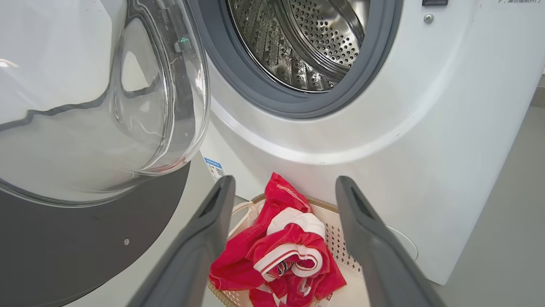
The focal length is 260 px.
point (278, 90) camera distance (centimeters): 51.2
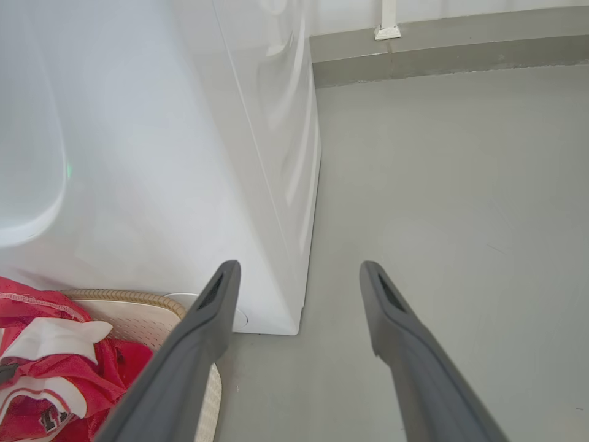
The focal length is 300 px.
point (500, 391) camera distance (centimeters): 35.1
